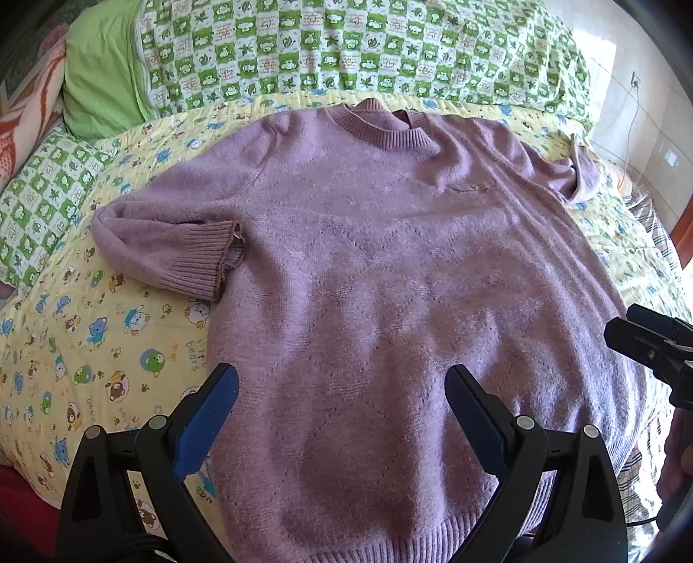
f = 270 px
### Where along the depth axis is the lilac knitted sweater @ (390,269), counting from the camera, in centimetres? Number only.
22.5

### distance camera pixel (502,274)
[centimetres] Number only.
21.4

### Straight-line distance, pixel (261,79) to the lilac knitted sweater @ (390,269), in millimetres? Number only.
471

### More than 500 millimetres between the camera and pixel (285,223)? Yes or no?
no

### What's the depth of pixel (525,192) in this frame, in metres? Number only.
0.281

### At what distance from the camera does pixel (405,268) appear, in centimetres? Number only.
22.4

